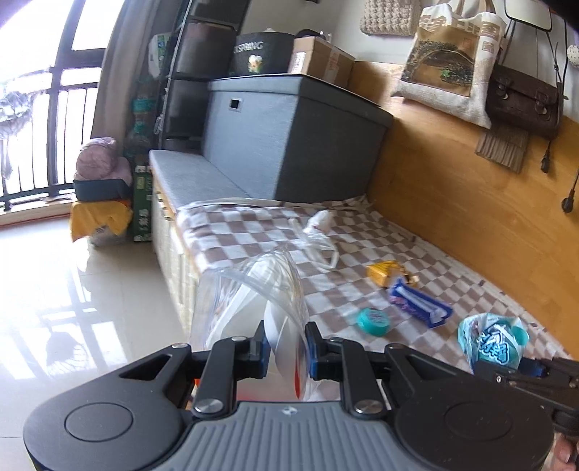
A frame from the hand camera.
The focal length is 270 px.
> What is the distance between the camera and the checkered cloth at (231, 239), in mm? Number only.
501
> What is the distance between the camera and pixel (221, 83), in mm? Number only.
857
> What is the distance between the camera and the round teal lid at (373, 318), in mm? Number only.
383
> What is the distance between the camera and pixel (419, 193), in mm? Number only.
707
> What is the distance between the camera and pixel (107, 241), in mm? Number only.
1218
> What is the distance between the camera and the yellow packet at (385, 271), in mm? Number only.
483
